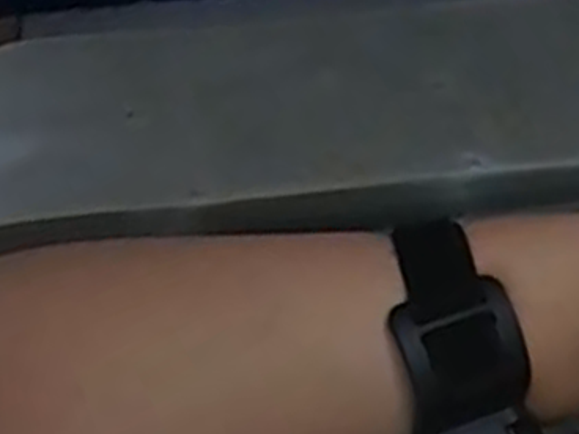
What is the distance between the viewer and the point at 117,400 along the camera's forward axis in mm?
316

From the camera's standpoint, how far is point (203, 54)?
475 mm

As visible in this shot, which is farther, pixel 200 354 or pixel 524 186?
pixel 524 186

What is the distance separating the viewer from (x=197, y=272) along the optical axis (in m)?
0.323

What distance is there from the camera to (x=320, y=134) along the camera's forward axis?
430mm

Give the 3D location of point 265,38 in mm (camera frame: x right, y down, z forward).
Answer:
(-11, -79, 484)

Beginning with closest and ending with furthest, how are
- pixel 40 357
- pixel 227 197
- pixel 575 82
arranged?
1. pixel 40 357
2. pixel 227 197
3. pixel 575 82

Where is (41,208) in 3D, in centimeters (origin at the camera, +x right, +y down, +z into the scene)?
(-9.1, -0.3, 40.9)

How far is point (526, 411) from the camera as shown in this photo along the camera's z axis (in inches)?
12.96

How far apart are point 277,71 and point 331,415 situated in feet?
0.566

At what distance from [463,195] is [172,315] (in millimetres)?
138

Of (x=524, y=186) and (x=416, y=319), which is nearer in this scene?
(x=416, y=319)

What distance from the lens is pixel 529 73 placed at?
0.457 meters

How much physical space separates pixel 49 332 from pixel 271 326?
6.3 centimetres

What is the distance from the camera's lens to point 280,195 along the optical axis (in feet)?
1.332

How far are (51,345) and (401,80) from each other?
198 mm

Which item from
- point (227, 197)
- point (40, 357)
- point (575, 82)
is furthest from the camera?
point (575, 82)

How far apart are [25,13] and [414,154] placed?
31.2 centimetres

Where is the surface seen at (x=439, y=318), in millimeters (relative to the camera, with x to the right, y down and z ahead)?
(44, 29, 317)

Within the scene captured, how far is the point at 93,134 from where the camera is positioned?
0.447 metres

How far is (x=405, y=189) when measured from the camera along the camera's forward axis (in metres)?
0.408

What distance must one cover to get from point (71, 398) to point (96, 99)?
18.2cm

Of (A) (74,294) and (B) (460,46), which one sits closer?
(A) (74,294)
